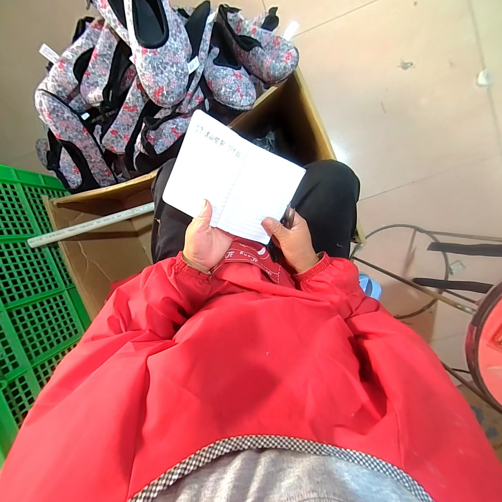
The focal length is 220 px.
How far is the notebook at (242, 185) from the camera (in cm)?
35.5
